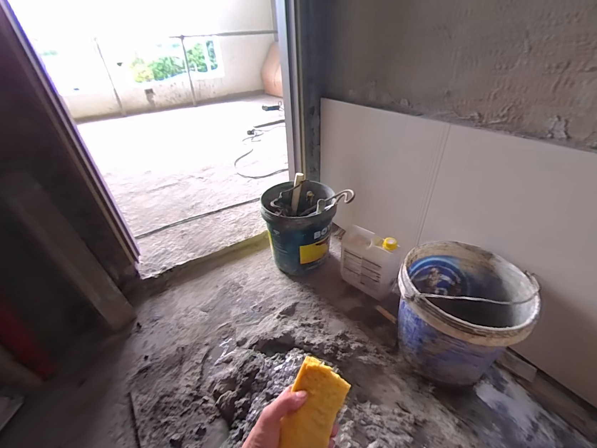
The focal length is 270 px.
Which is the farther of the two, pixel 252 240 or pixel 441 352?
pixel 252 240

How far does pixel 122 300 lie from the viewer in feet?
2.898

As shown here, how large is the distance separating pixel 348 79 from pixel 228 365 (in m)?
1.077

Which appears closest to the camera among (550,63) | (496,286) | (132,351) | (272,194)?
(550,63)

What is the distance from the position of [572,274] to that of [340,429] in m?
0.650

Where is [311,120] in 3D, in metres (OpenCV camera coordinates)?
(0.058, -0.472, 1.207)

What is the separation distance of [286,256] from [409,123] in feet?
2.141

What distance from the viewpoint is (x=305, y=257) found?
1071 millimetres

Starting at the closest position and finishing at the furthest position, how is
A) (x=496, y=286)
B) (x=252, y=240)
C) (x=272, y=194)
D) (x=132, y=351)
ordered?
(x=496, y=286) → (x=132, y=351) → (x=272, y=194) → (x=252, y=240)

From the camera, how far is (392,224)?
39.35 inches

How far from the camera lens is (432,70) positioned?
2.480ft

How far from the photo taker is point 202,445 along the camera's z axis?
0.646m

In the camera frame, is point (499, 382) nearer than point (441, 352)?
No

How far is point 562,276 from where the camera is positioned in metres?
0.645

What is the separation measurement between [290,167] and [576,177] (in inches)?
41.12

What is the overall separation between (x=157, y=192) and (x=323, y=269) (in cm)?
120.5

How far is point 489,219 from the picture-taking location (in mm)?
759

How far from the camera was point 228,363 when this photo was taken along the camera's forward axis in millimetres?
802

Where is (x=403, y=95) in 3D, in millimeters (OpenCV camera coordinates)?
(340, -417, 858)

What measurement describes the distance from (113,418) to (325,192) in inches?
38.77

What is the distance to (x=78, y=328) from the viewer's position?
0.842 meters

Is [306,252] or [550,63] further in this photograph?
[306,252]

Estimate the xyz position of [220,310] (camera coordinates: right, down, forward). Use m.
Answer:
(-0.291, 0.325, 0.991)
